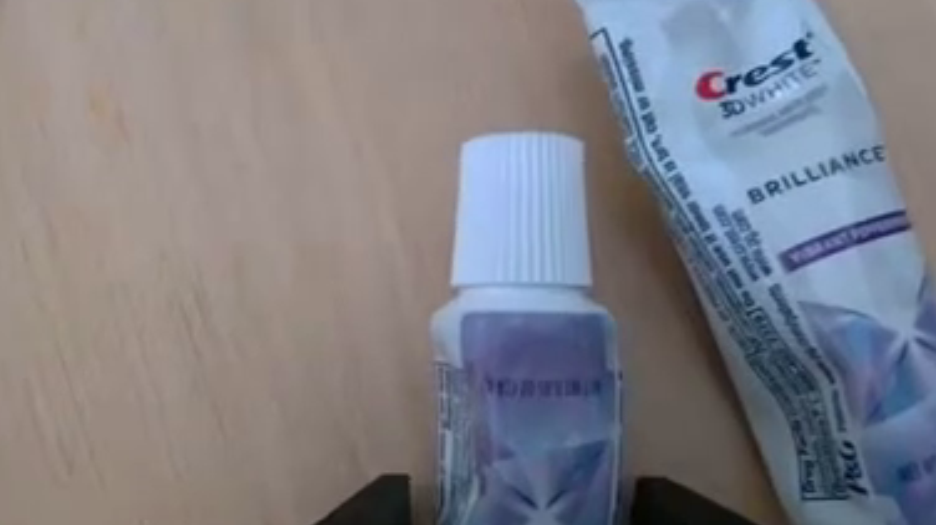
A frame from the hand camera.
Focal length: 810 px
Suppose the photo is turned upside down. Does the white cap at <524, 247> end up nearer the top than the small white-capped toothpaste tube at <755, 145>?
yes
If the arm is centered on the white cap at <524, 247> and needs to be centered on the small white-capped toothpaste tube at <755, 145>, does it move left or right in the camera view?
right
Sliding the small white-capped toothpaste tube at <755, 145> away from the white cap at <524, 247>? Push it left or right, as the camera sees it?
right
